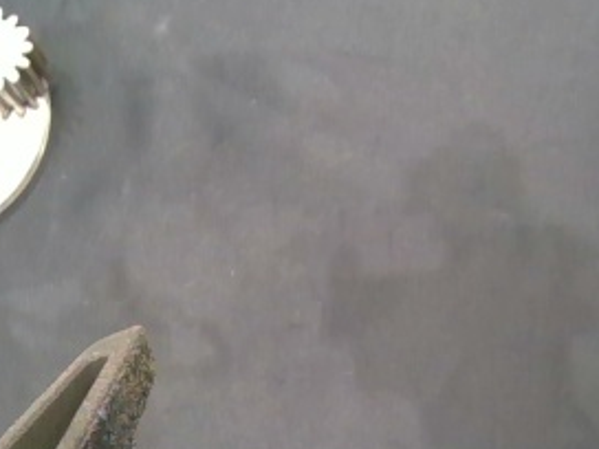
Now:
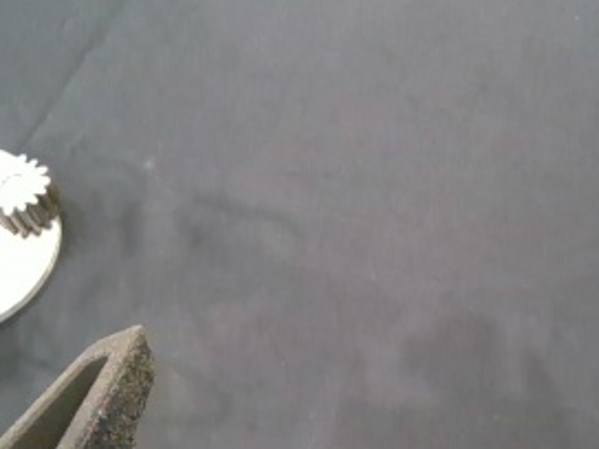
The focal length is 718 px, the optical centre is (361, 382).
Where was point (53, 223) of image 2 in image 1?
[41, 102]
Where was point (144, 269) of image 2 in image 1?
[153, 170]
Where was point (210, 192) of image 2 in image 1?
[237, 71]
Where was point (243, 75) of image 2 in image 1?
out of view
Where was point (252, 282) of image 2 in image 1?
[285, 197]
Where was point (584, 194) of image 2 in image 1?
out of view
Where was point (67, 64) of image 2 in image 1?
out of view
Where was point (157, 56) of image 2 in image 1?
out of view
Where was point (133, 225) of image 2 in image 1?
[140, 110]
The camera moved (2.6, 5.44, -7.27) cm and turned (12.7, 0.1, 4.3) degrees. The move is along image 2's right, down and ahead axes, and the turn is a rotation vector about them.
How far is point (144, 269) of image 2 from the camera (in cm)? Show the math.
Same point in image 1: (153, 170)
Lens distortion: small
Without the rotation = (153, 170) rotated by (-12.7, -0.1, -4.3) degrees = (150, 350)
Shift in y = 350 - 269 = 81 px
Pixels from centre = 350 - 382 = -32 px
Depth = (focal length × move down - pixels from centre × move ahead) / shift = (718 × 5.44 - (-32) × (-7.27)) / 81 = (3905.92 - 232.64) / 81 = 3673.28 / 81 = 45.3 cm
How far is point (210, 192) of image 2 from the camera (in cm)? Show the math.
Same point in image 1: (237, 71)
Lens distortion: small
Without the rotation = (237, 71) rotated by (-12.7, -0.1, -4.3) degrees = (228, 255)
Shift in y = 255 - 192 = 63 px
Pixels from centre = 255 - 382 = -127 px
Depth = (focal length × move down - pixels from centre × move ahead) / shift = (718 × 5.44 - (-127) × (-7.27)) / 63 = (3905.92 - 923.29) / 63 = 2982.63 / 63 = 47.3 cm
